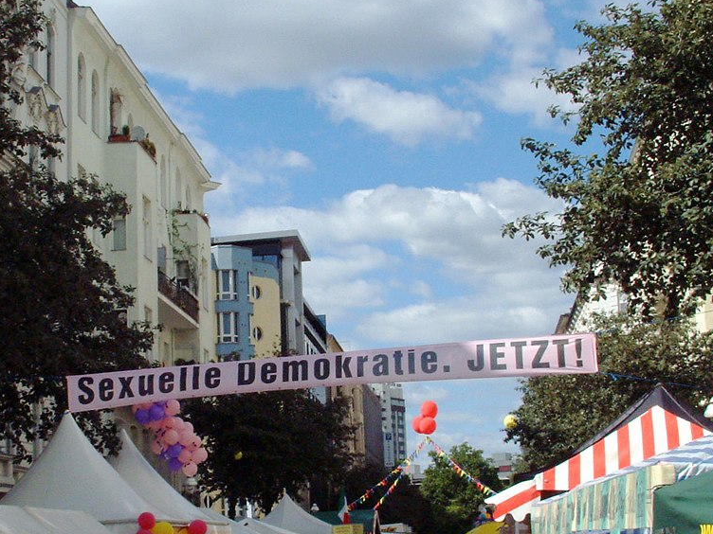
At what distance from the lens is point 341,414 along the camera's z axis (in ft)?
157

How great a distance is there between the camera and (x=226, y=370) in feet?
51.3

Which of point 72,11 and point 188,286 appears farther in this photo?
point 188,286

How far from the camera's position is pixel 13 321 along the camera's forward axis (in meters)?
18.7

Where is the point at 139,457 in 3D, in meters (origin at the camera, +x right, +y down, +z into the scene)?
(-3.80, 3.35, 23.13)

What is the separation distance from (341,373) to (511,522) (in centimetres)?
868

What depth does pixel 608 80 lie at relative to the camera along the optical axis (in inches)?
644

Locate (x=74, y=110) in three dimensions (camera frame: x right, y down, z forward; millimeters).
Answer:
(-8108, -4510, 38046)

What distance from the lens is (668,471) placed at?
727 centimetres

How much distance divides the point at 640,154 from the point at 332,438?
1245 inches

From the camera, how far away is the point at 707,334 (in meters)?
36.1

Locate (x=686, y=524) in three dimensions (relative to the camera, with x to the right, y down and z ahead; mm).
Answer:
(1373, 1071, 5538)

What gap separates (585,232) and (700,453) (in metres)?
8.42

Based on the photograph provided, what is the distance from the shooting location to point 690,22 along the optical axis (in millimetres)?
15386

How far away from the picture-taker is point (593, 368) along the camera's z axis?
1435 cm

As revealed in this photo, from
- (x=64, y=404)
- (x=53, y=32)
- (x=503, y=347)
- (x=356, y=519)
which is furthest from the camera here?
(x=356, y=519)

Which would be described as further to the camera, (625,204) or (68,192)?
(68,192)

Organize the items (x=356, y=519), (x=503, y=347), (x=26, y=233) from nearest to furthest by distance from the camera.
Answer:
(x=503, y=347) → (x=26, y=233) → (x=356, y=519)

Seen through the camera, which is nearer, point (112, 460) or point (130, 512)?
point (130, 512)

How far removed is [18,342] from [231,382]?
4894mm

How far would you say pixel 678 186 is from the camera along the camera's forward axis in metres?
15.6

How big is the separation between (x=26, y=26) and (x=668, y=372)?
22.3 m

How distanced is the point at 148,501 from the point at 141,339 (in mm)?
3901
